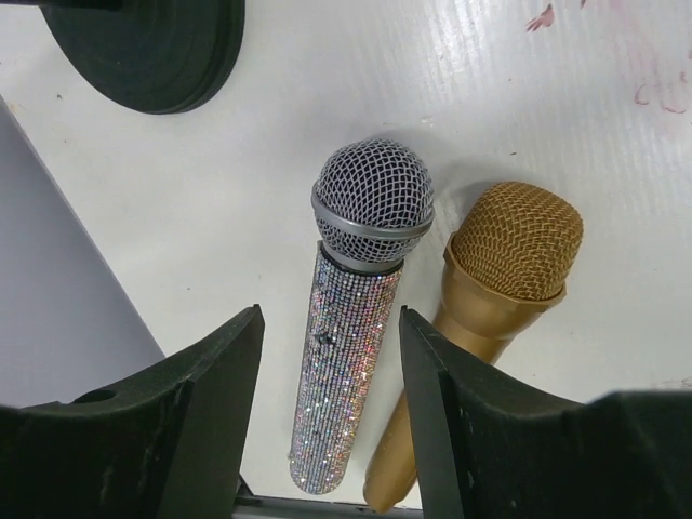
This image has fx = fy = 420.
Which way would a fan aimed from the glittery silver microphone at 346,357 at the gold microphone at 507,260 push the air, right or left as seen by the camera? -> Right.
Should a centred tool travel towards or away from the right side of the frame to grab the gold microphone at 507,260? -> Towards.
